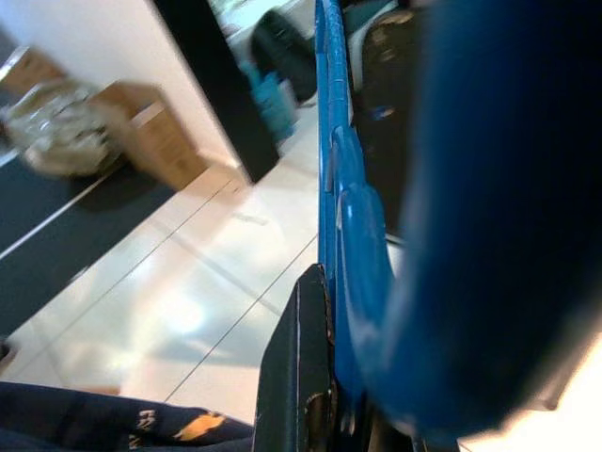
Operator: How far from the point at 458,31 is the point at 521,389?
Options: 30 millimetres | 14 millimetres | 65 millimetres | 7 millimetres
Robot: 65 millimetres
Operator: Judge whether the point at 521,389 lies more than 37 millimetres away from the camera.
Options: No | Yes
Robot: Yes
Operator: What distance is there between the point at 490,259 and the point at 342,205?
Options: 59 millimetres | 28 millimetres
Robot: 28 millimetres
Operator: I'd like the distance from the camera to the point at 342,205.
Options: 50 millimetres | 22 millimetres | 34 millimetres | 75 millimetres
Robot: 75 millimetres
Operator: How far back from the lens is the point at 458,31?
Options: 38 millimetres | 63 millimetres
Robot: 63 millimetres
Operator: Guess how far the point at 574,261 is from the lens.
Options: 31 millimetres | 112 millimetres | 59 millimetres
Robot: 59 millimetres
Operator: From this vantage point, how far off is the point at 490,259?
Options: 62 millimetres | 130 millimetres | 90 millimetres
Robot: 62 millimetres
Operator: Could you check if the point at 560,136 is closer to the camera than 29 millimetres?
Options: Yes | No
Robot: No
